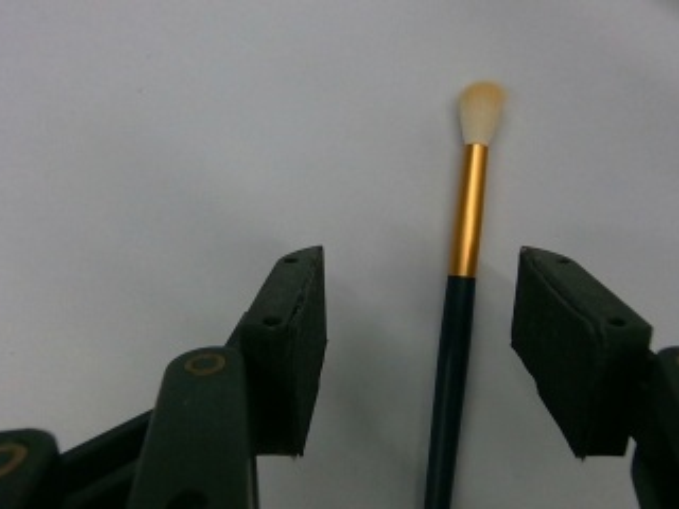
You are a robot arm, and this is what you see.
Query: Quick one: depth of the paintbrush at (453, 350)? Use cm. A rough figure will do. Digits only.
Result: 12
Query: Estimate depth: the spot at (419, 259). Use cm. A rough figure will do. Digits only.
Result: 13
Query: What's the straight distance from the paintbrush at (453, 350) over to the spot at (667, 437)? Use cm. A rough figure will do. Digits only.
Result: 6
Query: distance camera the spot at (584, 467)
Use cm. A rough figure will do. Digits only.
Result: 12
Query: please estimate depth for the spot at (667, 437)
Use cm. A rough figure will do. Digits only.
Result: 6
Query: How far away from the viewer does the spot at (601, 71) sit? Use cm. A rough figure will do. Digits only.
Result: 12
Query: How far would I have to move to get from the spot at (293, 191) to the spot at (612, 121) in a straight line? Use cm. A rough figure will do. Digits only.
Result: 9
